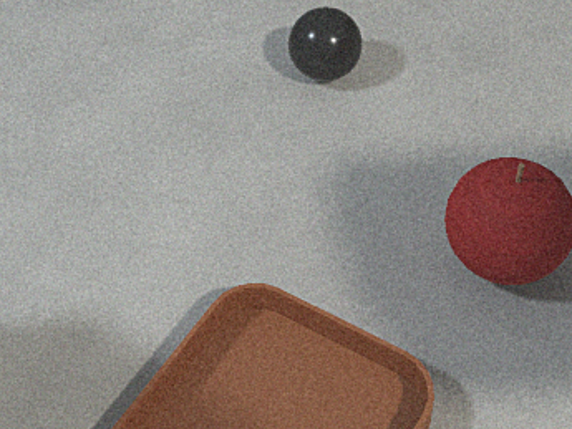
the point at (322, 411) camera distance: 42 cm
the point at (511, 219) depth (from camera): 42 cm
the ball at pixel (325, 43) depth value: 53 cm
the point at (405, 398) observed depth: 42 cm
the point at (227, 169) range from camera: 52 cm
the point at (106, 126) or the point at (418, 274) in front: the point at (418, 274)
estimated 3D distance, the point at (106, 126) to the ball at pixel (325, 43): 13 cm
